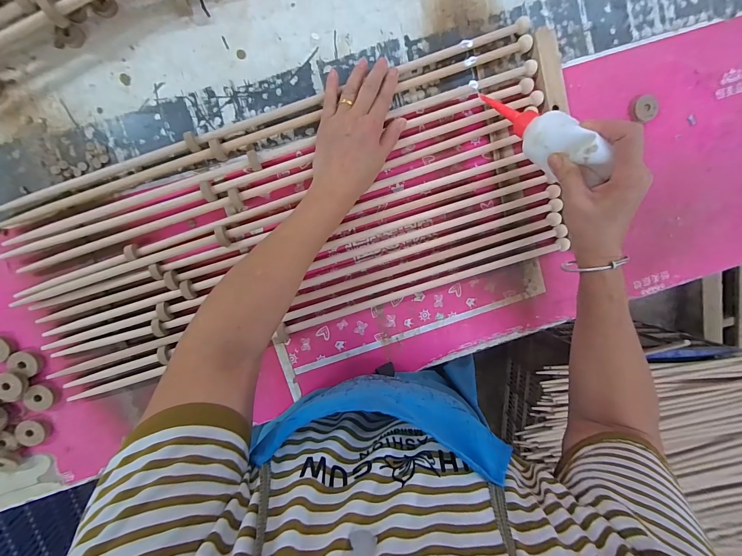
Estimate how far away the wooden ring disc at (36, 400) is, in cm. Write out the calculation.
Edges: (22, 398), (55, 398)
Physical size: about 4.4 cm
Size in the image = 55 - 22 = 33 px
Focal length: about 320 px
Depth = focal length * physical size / size in the image = 320 * 4.4 / 33 = 42.7 cm
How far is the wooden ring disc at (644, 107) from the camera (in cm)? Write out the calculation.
Edges: (629, 109), (659, 109)
Physical size: about 4.1 cm
Size in the image = 659 - 629 = 30 px
Depth = focal length * physical size / size in the image = 320 * 4.1 / 30 = 43.7 cm
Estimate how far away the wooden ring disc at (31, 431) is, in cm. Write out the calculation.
Edges: (13, 433), (48, 433)
Physical size: about 4.7 cm
Size in the image = 48 - 13 = 35 px
Depth = focal length * physical size / size in the image = 320 * 4.7 / 35 = 43.0 cm
